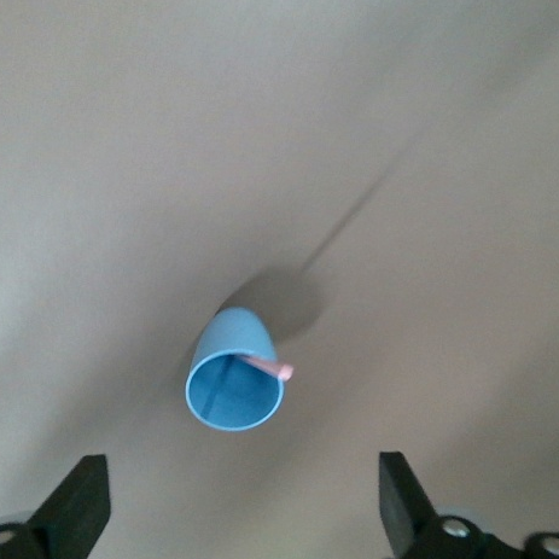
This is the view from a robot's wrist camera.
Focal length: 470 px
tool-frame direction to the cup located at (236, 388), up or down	down
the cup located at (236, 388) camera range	43 centimeters
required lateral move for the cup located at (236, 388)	left
